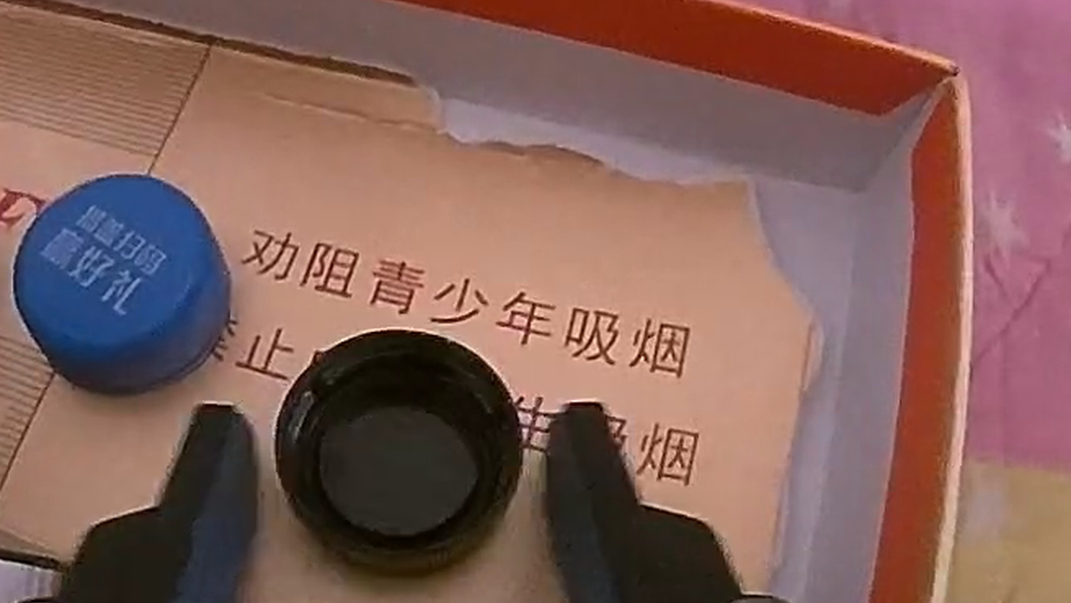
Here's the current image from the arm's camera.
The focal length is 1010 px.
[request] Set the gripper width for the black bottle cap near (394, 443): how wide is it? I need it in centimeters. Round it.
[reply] 3 centimeters
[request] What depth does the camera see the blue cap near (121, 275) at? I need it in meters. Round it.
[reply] 0.13 meters
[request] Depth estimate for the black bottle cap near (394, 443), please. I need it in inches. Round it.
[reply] 5 inches
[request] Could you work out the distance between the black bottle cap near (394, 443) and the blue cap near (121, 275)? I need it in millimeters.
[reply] 42 millimeters
